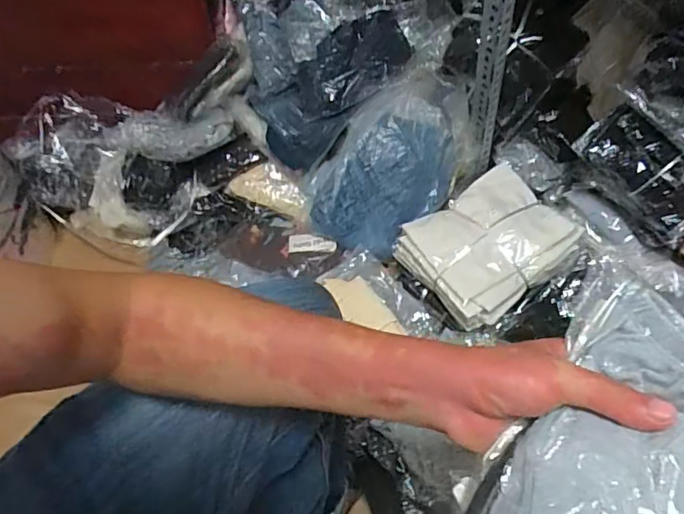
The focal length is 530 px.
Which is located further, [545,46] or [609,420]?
[545,46]

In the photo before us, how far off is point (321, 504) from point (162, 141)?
0.726m

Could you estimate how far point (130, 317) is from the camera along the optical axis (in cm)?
38.3

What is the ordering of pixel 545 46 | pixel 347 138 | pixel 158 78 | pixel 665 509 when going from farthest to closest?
1. pixel 158 78
2. pixel 347 138
3. pixel 545 46
4. pixel 665 509

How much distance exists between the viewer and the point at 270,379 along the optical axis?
0.382 m

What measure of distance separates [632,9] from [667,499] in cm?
86.9

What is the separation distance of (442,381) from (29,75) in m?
1.271

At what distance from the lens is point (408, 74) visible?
994 millimetres

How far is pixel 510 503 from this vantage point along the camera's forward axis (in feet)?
1.061

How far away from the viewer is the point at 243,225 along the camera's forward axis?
1.114 m

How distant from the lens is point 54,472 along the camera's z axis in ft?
1.431

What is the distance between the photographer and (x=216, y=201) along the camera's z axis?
3.647 ft

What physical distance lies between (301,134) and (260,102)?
0.107 metres

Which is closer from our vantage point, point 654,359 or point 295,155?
point 654,359

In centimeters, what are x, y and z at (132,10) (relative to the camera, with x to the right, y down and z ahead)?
(-45.1, -53.9, 118.5)

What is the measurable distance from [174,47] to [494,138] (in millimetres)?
767

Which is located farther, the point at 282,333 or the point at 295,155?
the point at 295,155

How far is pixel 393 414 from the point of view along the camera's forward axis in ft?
1.195

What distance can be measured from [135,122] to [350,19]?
0.475m

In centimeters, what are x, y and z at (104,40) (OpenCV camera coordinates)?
(-52.0, -48.4, 121.7)

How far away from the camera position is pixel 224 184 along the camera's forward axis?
43.32 inches

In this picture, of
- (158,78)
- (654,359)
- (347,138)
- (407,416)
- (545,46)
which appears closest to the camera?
(654,359)

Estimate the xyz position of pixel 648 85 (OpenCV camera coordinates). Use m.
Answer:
(0.471, -0.262, 0.749)
